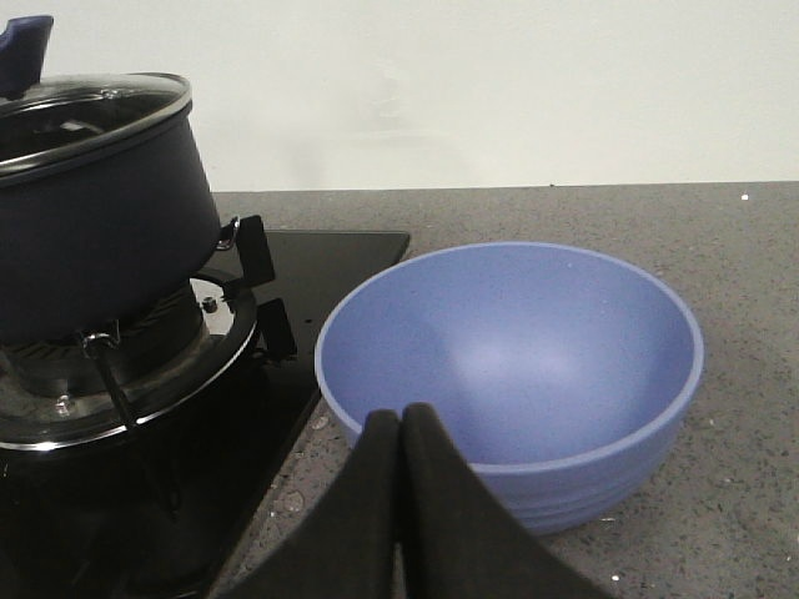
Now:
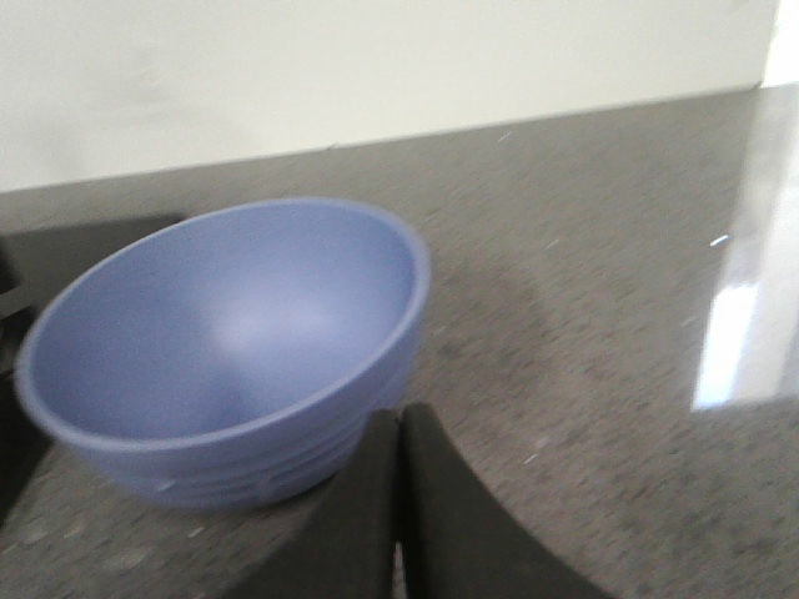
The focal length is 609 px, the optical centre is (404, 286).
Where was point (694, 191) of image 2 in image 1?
out of view
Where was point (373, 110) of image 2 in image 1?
[602, 154]
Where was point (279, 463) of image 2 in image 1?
[547, 504]
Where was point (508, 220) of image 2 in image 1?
[755, 288]
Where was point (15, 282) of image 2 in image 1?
[273, 276]
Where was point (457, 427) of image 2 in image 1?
[702, 505]
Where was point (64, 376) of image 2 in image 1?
[338, 372]
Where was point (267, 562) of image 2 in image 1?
on the gripper
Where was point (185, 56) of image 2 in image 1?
[431, 89]
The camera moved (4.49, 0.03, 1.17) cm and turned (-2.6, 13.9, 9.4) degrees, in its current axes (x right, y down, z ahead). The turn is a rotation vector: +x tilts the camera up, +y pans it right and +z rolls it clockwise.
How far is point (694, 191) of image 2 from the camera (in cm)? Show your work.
In image 1: out of view, so can't triangulate
Estimated depth: about 40.1 cm
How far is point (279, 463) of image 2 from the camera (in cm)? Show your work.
In image 1: (547, 504)
Lens distortion: small
Corrected for the turn = (547, 504) rotated by (2.6, -13.9, -9.4) degrees = (426, 454)
Shift in x = 426 - 279 = 147 px
Pixels from centre = 426 - 404 = 22 px
Depth = (focal length * move right - pixels from centre * move ahead) / shift = (609 * 4.49 - 22 * 1.17) / 147 = (2734.41 - 25.74) / 147 = 2708.67 / 147 = 18.4 cm
